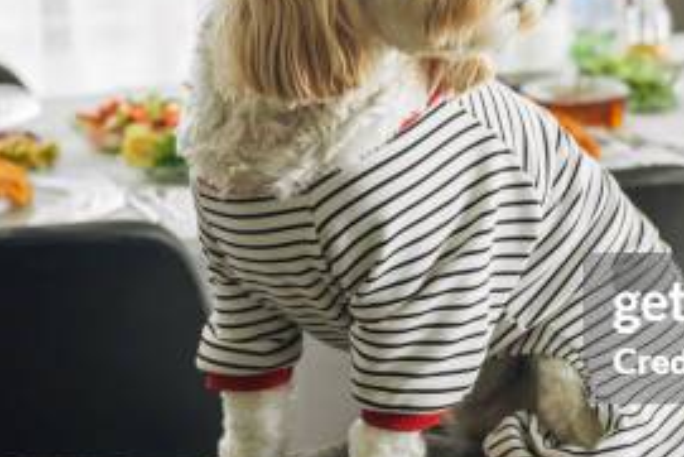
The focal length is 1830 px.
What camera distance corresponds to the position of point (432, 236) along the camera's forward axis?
4.32 feet

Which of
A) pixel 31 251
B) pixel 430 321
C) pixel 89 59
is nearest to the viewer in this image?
pixel 430 321

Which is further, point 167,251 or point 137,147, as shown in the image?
point 137,147

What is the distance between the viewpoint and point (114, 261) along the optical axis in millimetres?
1906

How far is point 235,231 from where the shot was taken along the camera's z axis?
1.37 m

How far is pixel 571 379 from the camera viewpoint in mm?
1397

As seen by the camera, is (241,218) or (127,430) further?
(127,430)

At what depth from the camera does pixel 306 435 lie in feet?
7.58

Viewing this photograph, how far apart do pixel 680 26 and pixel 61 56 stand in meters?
1.40

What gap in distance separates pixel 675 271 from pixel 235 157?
1.26ft

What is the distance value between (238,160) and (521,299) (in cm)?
24

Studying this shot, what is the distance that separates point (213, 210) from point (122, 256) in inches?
21.0

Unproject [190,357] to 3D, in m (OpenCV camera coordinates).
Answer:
(-0.16, 0.14, 1.98)

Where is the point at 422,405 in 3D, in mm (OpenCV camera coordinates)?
(59, 128, 1331)

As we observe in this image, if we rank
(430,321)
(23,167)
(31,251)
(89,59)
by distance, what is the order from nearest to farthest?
(430,321) → (31,251) → (23,167) → (89,59)

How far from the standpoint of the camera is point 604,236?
1.42 metres

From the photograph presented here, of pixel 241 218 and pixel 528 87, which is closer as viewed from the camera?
pixel 241 218

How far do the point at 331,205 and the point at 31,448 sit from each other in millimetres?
767

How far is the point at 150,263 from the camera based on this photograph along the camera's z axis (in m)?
1.92

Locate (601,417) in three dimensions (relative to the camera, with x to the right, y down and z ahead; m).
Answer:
(0.20, 0.14, 1.38)

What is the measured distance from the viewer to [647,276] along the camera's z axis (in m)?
1.45

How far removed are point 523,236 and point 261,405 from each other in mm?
261

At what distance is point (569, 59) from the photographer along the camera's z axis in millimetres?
2998
